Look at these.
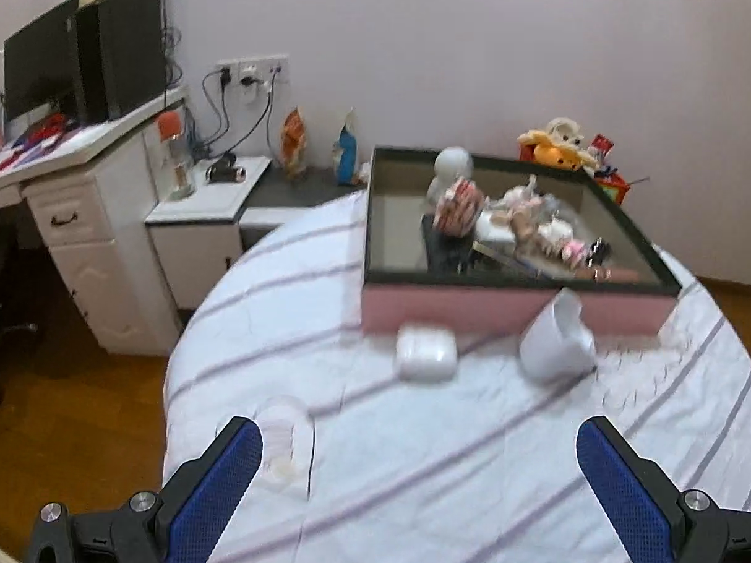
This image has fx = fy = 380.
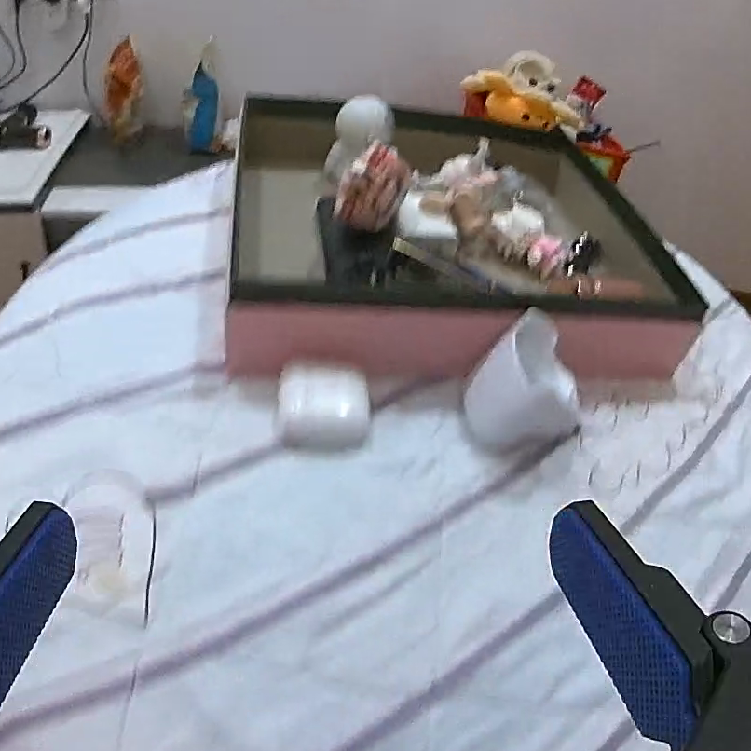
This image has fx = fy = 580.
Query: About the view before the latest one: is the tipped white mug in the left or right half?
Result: Right
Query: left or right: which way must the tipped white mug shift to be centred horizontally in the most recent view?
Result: Left
